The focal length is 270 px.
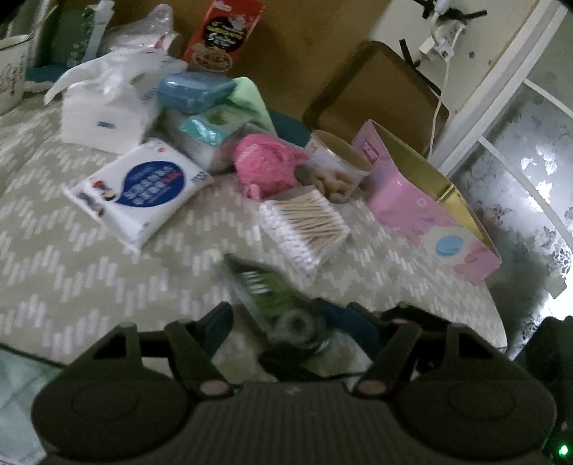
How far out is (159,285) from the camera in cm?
13.6

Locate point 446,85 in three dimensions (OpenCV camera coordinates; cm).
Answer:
(41.1, -42.2, 53.1)

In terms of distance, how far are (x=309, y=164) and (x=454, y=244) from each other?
9.73 inches

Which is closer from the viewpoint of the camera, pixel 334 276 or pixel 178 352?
pixel 178 352

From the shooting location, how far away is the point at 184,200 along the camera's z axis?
0.580ft

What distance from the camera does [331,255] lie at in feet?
0.76

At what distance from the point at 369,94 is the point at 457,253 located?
386mm

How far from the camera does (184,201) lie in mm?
178

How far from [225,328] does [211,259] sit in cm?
6.1

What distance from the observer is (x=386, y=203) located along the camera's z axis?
32.1 cm

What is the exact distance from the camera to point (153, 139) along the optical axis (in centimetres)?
18.8

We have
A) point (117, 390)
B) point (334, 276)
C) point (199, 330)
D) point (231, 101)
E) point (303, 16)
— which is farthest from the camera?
point (303, 16)

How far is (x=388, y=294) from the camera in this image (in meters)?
0.24

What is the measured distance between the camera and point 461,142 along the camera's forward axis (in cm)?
63.2

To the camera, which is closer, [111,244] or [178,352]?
[178,352]

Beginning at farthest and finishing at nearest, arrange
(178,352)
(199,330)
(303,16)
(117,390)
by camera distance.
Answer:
(303,16)
(199,330)
(178,352)
(117,390)

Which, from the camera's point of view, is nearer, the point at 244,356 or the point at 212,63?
the point at 244,356

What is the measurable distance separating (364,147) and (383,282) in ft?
0.96

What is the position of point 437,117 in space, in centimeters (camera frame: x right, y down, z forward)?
(38.4, -33.1, 57.0)

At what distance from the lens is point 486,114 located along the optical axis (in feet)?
1.81

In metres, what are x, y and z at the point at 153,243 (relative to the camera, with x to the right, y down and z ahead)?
(-0.086, 0.000, 0.151)

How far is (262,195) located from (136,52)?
18.8cm

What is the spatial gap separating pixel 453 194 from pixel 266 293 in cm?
60.8
